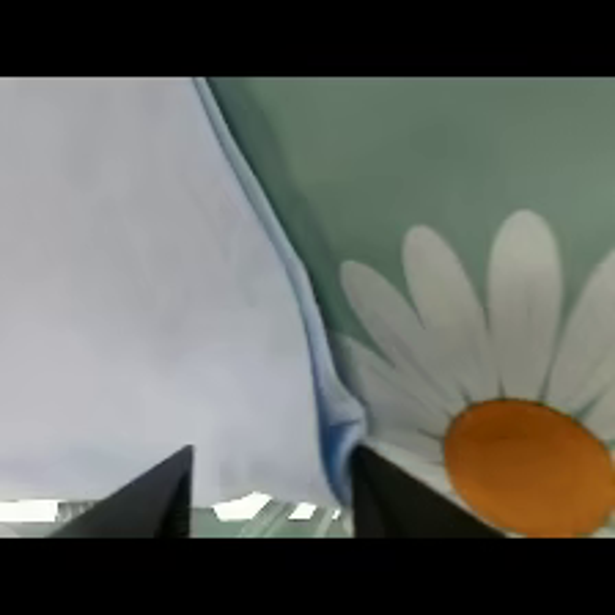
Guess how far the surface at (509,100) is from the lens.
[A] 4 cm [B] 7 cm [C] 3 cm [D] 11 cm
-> D
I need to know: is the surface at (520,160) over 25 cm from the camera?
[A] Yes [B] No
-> B
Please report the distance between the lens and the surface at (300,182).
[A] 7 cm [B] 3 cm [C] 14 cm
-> C
